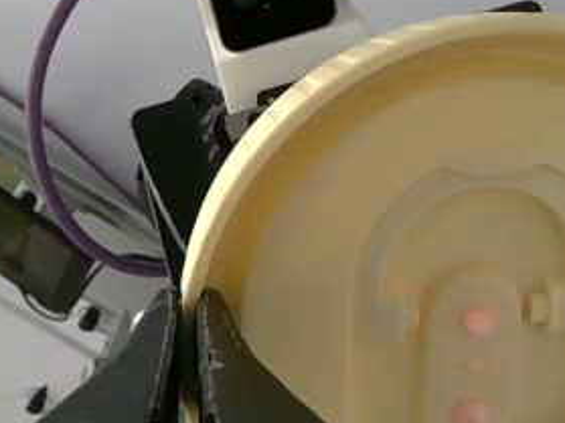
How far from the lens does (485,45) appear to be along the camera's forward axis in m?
0.15

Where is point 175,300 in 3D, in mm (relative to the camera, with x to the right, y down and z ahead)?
(-18, 15, 130)

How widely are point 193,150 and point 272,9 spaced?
60 mm

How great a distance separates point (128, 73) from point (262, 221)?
67.6cm

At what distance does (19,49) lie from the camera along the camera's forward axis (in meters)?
0.81

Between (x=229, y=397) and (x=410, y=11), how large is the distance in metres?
0.70

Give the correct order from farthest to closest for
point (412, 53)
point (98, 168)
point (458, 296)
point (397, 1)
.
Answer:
point (98, 168) > point (397, 1) > point (458, 296) > point (412, 53)

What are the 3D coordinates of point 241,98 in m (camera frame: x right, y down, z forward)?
(-0.014, -0.039, 0.273)

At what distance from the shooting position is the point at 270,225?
155mm

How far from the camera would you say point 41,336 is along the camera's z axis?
339.3 cm

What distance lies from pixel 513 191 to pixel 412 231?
0.02 meters

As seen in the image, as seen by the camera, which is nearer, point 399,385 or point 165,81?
point 399,385

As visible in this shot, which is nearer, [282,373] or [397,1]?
[282,373]

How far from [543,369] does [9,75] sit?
0.76 m

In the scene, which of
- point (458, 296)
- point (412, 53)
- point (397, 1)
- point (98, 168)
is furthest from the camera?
point (98, 168)

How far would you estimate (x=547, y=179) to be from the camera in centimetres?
16.0

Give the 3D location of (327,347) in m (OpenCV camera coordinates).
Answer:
(0.009, 0.027, 0.163)

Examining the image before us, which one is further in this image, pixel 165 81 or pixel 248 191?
pixel 165 81

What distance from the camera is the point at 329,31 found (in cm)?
27.2

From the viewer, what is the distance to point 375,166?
0.16m

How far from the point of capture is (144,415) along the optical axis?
85mm

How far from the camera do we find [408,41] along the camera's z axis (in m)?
0.14
